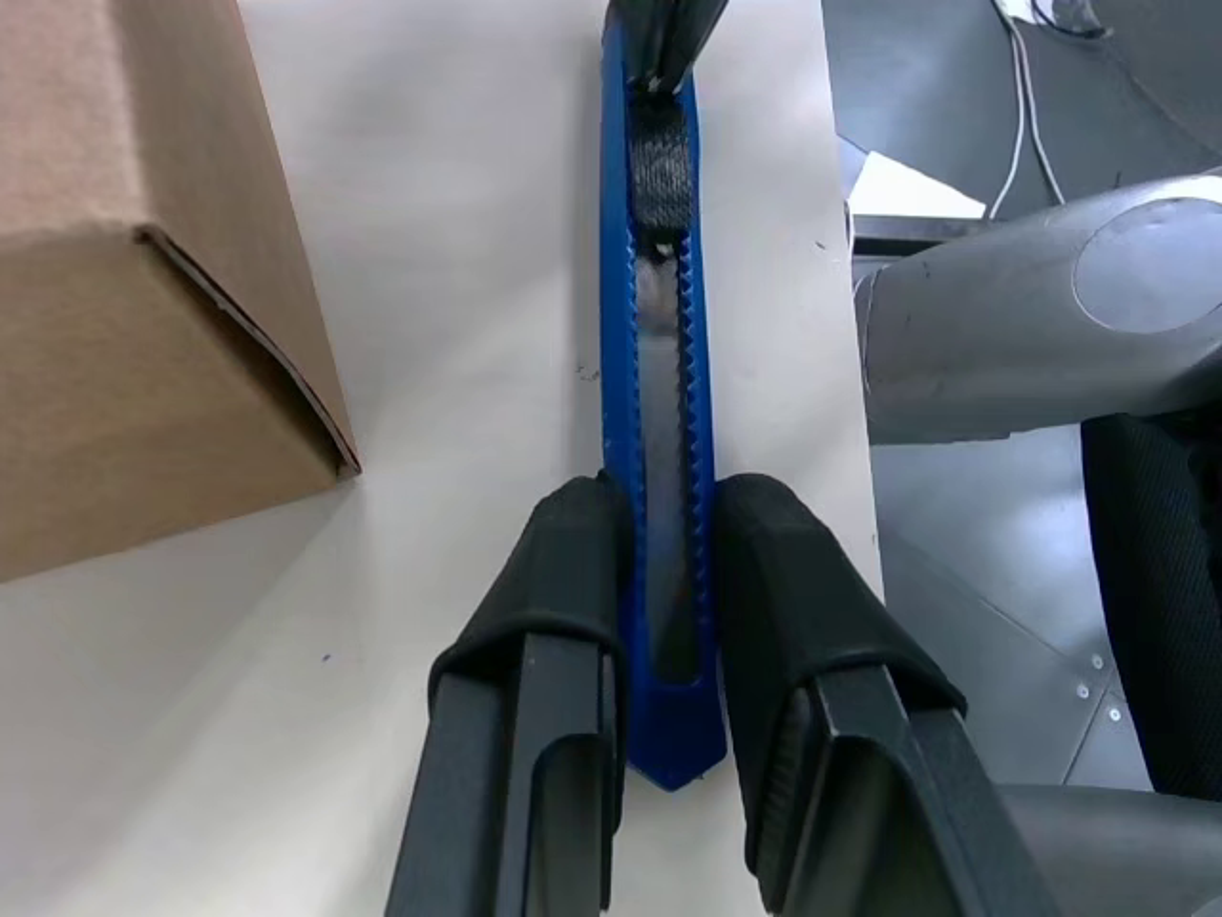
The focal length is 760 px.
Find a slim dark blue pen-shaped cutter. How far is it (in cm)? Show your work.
Pixel: (655, 344)
Opposite edges: (602, 395), (709, 395)
Size in pixels = 709 - 602 = 107 px
Real size ~ 1.6 cm
Distance from the camera = focal length * real size / size in pixels = 760 * 1.6 / 107 = 11.4 cm
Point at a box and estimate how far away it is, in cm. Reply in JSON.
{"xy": [172, 392], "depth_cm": 6.5}
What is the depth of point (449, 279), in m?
0.12
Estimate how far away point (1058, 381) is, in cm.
25.6
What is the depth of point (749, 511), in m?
0.09
